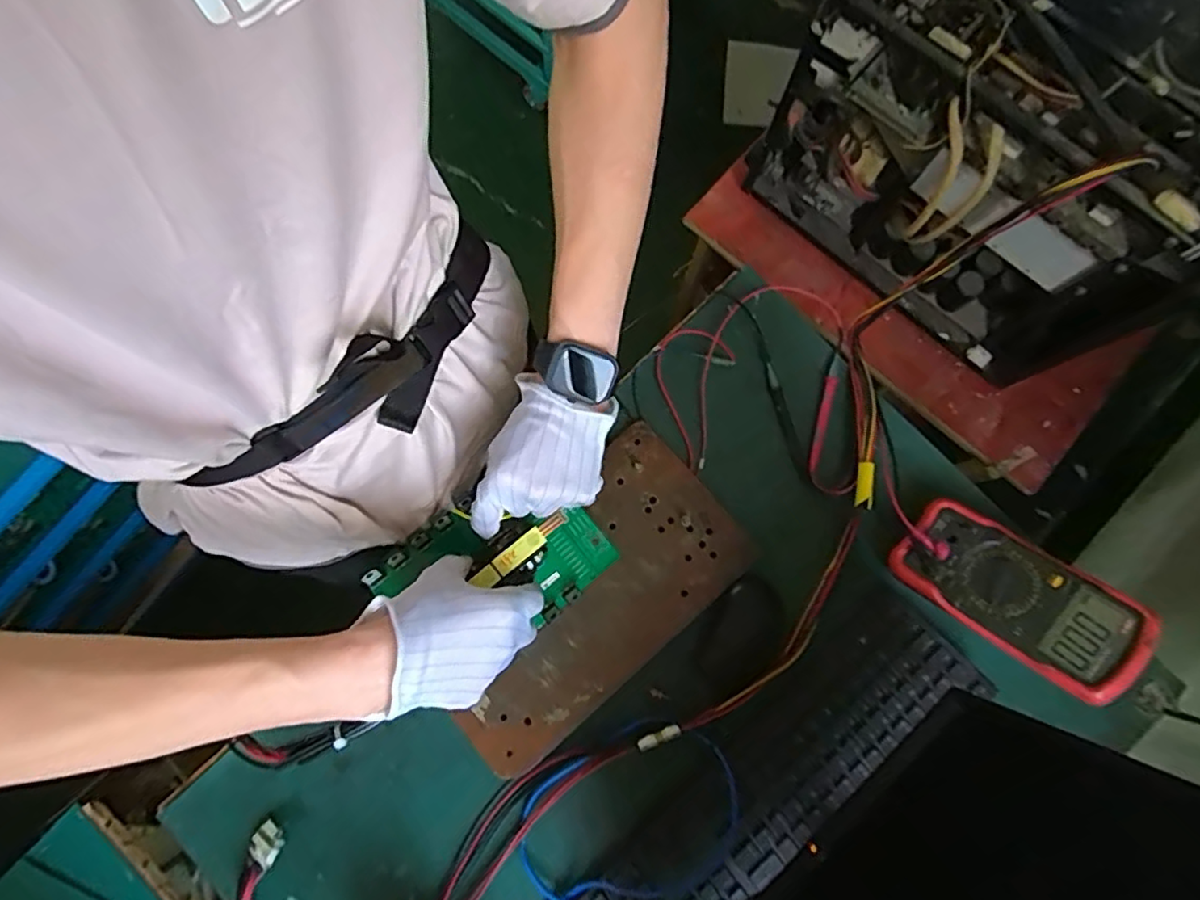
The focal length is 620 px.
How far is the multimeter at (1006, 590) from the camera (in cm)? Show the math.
Edges: (912, 529), (1142, 673)
Physical span ≈ 24.3 cm
Apparent span = √((1142 - 912)² + (673 - 529)²) = 271 px
Distance from the camera = focal length · physical span / apparent span = 620 · 24.3 / 271 = 55.6 cm
